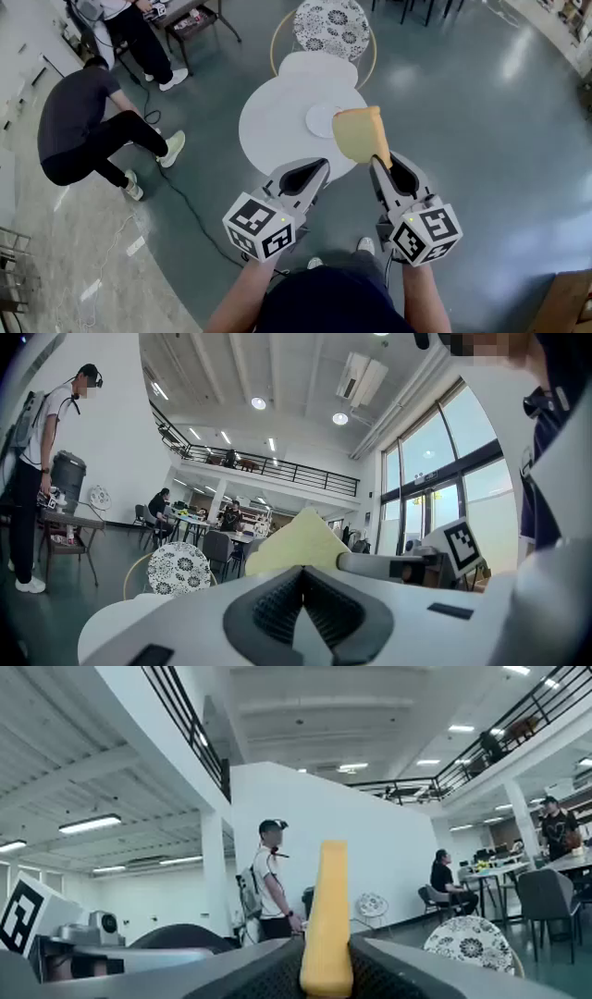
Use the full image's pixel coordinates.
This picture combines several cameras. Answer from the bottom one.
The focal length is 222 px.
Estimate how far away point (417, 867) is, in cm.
389.7
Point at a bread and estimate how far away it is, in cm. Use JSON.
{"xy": [327, 918], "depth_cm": 11.5}
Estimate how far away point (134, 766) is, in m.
1.911
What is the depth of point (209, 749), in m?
3.318
